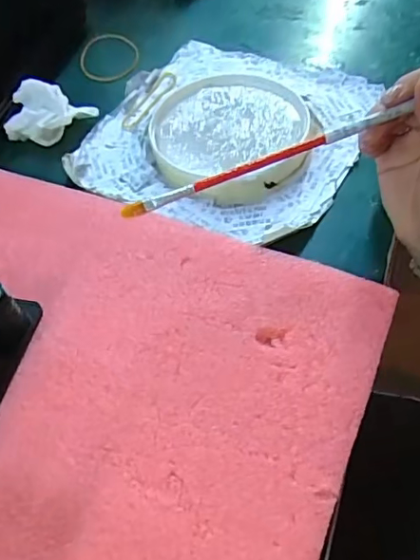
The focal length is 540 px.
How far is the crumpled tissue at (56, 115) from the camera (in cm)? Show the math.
Endpoints: (15, 91), (97, 116)
Actual size ~ 6.8 cm
Size in the image = sqrt((97 - 15)**2 + (116 - 91)**2) = 86 px
Depth = focal length * actual size / size in the image = 540 * 6.8 / 86 = 42.7 cm
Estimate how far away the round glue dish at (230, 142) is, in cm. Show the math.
Endpoints: (147, 129), (318, 128)
Actual size ~ 13.2 cm
Size in the image = sqrt((318 - 147)**2 + (129 - 128)**2) = 171 px
Depth = focal length * actual size / size in the image = 540 * 13.2 / 171 = 41.7 cm
